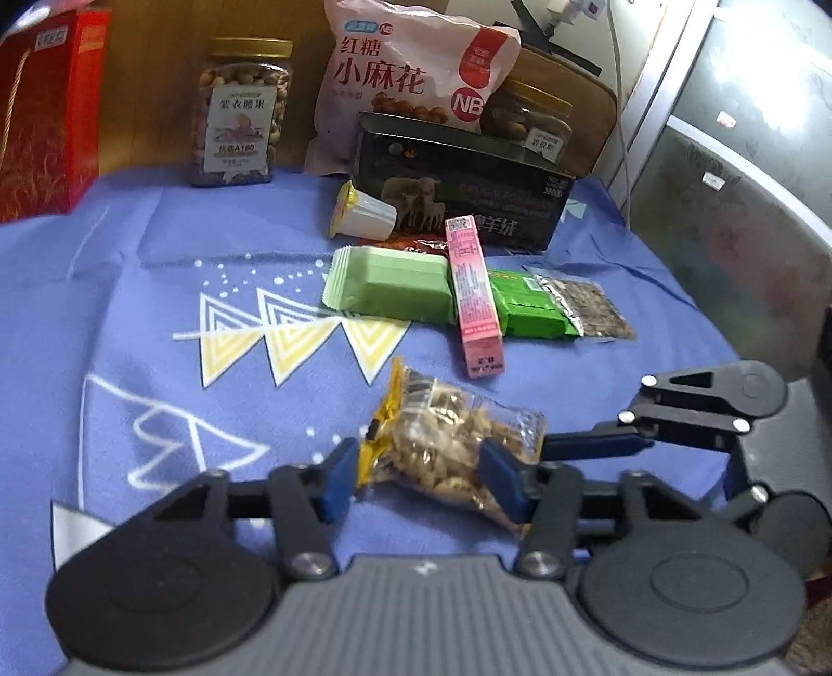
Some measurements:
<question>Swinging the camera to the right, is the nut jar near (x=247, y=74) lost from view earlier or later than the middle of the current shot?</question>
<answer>earlier</answer>
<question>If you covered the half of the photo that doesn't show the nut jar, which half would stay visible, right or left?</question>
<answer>left</answer>
